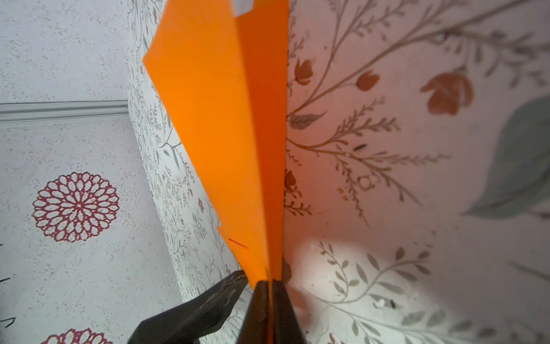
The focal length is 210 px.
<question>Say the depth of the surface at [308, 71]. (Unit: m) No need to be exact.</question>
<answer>I'd estimate 0.10 m.</answer>
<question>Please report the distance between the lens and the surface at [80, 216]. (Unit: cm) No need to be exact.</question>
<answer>The surface at [80, 216] sits about 54 cm away.</answer>
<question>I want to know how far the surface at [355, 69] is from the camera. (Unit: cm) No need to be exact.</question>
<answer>About 8 cm from the camera.</answer>
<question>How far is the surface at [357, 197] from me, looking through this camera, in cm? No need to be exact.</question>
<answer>Looks like 9 cm.</answer>
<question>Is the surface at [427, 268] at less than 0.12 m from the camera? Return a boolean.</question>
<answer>True</answer>
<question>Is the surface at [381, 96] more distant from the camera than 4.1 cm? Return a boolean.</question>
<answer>True</answer>
